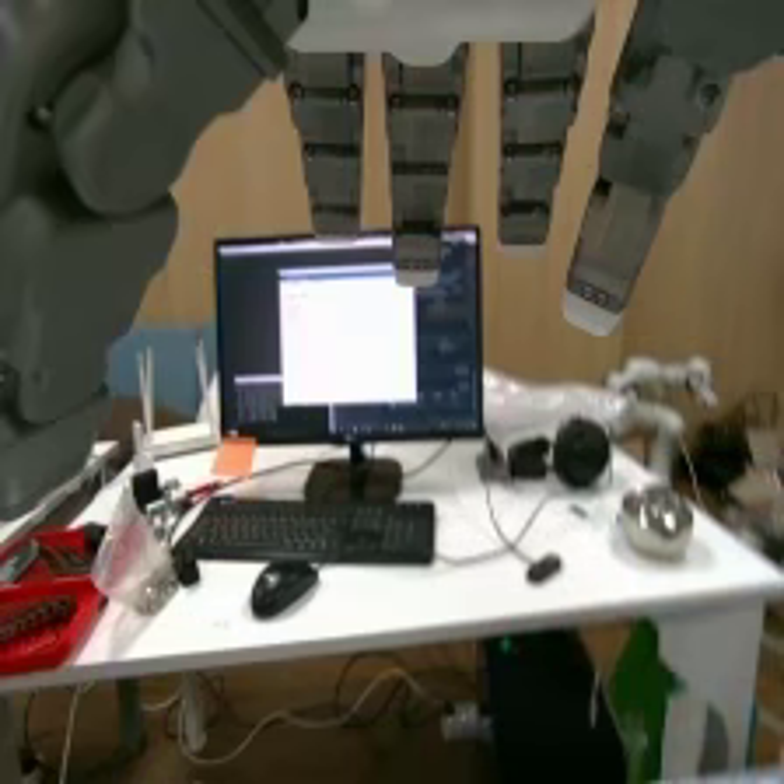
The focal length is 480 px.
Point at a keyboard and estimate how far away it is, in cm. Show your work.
Location: (225, 530)
Endpoints: (194, 527), (432, 535)
Apparent size = √((432 - 194)² + (535 - 527)²) = 238 px
Actual size ≈ 42.7 cm
Depth = focal length × actual size / apparent size = 480 × 42.7 / 238 = 86.1 cm
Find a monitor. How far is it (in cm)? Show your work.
Location: (320, 341)
Endpoints: (218, 362), (481, 352)
Apparent size = √((481 - 218)² + (362 - 352)²) = 263 px
Actual size ≈ 53.3 cm
Depth = focal length × actual size / apparent size = 480 × 53.3 / 263 = 97.3 cm
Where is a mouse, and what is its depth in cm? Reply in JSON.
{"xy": [281, 582], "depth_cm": 69.2}
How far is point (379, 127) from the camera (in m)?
2.470
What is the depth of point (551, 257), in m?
2.462
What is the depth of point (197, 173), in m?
2.460
